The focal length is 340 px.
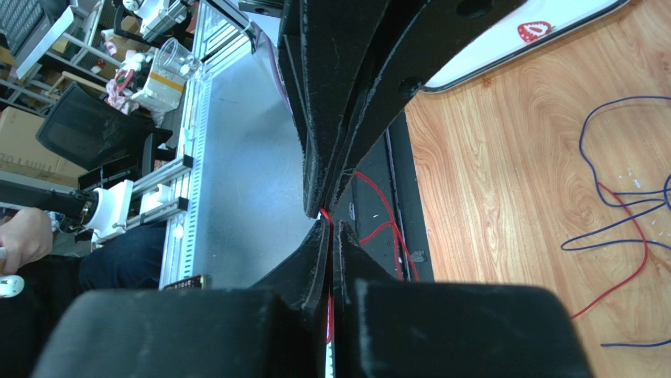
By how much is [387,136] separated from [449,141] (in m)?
0.10

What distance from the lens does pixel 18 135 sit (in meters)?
3.09

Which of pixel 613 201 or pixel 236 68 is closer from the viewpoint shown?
pixel 613 201

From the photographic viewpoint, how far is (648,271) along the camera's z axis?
296 millimetres

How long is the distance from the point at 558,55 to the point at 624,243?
0.22 metres

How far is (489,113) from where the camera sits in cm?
42.4

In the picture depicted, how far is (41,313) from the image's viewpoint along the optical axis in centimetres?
81.4

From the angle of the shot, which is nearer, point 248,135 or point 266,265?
point 266,265

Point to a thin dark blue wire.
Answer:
(581, 143)

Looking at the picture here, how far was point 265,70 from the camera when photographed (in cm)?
76.4

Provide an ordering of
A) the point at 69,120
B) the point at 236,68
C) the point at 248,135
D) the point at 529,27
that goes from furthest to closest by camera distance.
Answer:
the point at 69,120, the point at 236,68, the point at 248,135, the point at 529,27

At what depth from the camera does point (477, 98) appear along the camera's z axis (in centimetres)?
43.8

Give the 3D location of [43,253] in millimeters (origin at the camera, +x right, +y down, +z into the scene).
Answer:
(-643, 146, 747)

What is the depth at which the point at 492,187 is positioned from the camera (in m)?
0.40

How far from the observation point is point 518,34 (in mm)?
425

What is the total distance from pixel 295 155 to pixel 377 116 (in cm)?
51.6

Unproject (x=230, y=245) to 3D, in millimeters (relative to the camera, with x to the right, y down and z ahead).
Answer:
(-197, 114, 662)

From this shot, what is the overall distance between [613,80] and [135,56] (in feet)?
11.61
